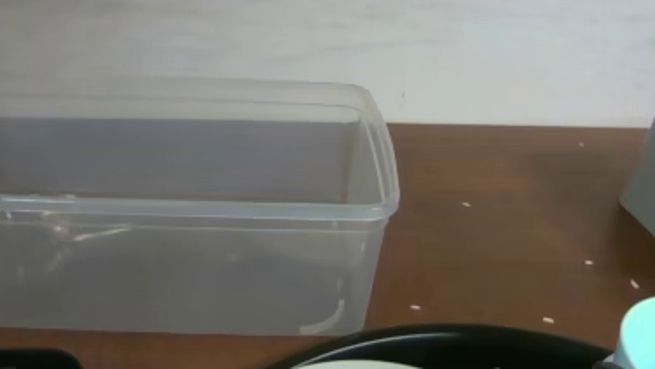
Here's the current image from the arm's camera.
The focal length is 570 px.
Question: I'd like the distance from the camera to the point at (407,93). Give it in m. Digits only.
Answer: 0.615

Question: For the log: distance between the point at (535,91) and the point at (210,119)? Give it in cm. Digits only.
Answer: 36.9

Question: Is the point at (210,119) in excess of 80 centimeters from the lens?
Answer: no

